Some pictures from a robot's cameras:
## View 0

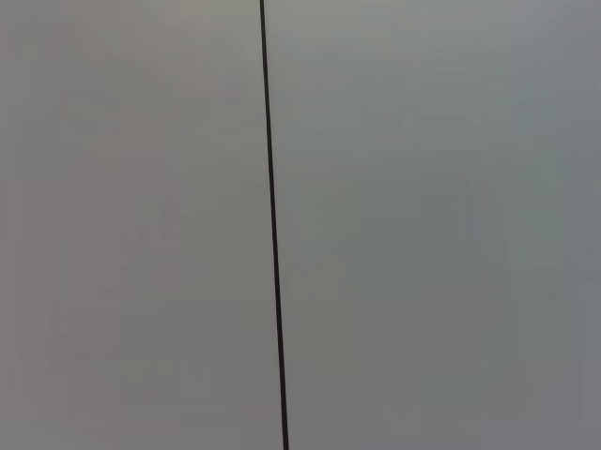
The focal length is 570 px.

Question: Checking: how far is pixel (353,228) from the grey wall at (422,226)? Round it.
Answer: 6 cm

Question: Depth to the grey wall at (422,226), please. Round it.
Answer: 46 cm

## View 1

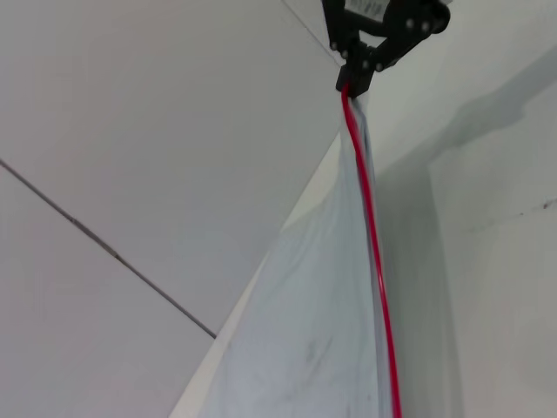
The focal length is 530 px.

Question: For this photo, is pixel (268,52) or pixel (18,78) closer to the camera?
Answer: Pixel (18,78)

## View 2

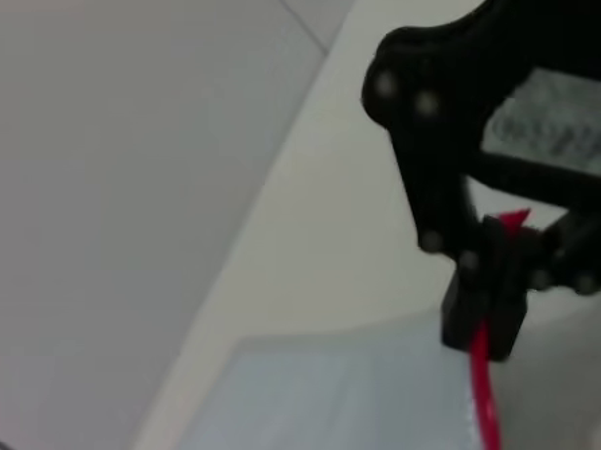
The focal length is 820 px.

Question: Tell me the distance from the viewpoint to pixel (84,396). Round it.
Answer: 45 cm

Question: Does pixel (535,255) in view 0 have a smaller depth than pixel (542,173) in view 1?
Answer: Nope

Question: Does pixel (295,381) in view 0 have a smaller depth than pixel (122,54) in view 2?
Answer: Yep

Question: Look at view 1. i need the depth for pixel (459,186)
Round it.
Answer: 35 cm

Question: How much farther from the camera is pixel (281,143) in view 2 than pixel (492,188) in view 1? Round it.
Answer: 29 cm

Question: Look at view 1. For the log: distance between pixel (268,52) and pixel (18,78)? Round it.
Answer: 29 cm

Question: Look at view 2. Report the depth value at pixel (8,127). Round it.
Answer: 46 cm

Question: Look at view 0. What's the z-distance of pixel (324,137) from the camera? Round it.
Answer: 48 cm

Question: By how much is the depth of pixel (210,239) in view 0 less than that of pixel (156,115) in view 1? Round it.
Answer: 9 cm

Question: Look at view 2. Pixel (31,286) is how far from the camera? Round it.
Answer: 44 cm

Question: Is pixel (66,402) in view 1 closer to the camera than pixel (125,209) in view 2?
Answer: Yep

